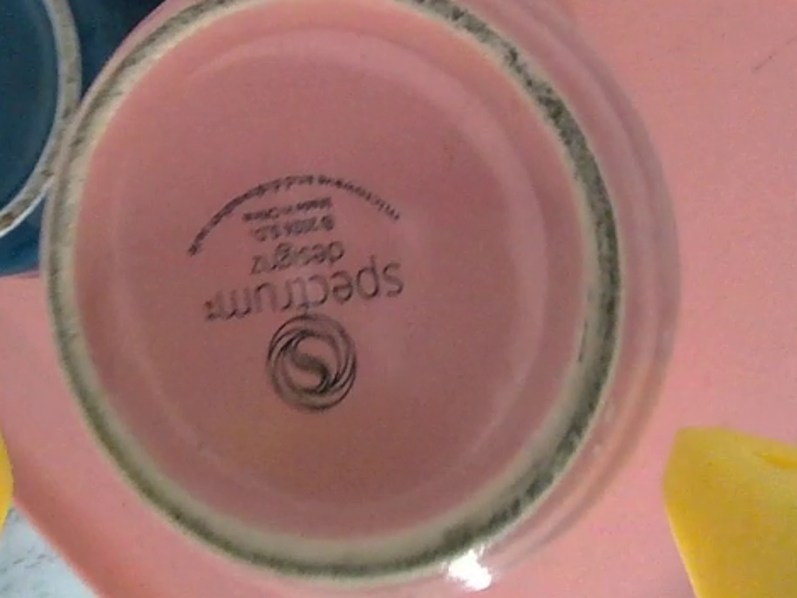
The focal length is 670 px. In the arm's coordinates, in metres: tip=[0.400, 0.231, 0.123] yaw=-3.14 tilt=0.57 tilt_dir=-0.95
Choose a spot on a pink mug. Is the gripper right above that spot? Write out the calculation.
Pink mug: at (342, 265)
Going straight down, the gripper lands at: (337, 460)
Gap right in the image ~ 0.005 m
Gap up in the image ~ 0.028 m
Image right, in the arm's axes = (cos(yaw), sin(yaw)) = (cos(-3.14), sin(-3.14)) = (-1.000, -0.002)
Image up, in the arm's axes = (-sin(yaw), cos(yaw)) = (0.002, -1.000)
Move = gap right * image right + gap up * image up = 0.005 * (-1.000, -0.002) + 0.028 * (0.002, -1.000) = (-0.005, -0.028) m
New position = tip + move = (0.400, 0.231) + (-0.005, -0.028) = (0.395, 0.203) m
Distance to move = sqrt((-0.005)**2 + (-0.028)**2) = 0.028 m
Lined up (within 0.02 m)? 0.028 >= 0.02, so no
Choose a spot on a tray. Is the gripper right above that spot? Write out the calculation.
Tray: at (741, 45)
Going straight down, the gripper lands at: (337, 460)
Gap right in the image ~ 0.069 m
Gap up in the image ~ 0.078 m
Image right, in the arm's axes = (cos(yaw), sin(yaw)) = (cos(-3.14), sin(-3.14)) = (-1.000, -0.002)
Image up, in the arm's axes = (-sin(yaw), cos(yaw)) = (0.002, -1.000)
Move = gap right * image right + gap up * image up = 0.069 * (-1.000, -0.002) + 0.078 * (0.002, -1.000) = (-0.069, -0.078) m
New position = tip + move = (0.400, 0.231) + (-0.069, -0.078) = (0.331, 0.153) m
Distance to move = sqrt((-0.069)**2 + (-0.078)**2) = 0.104 m
Lined up (within 0.02 m)? 0.104 >= 0.02, so no
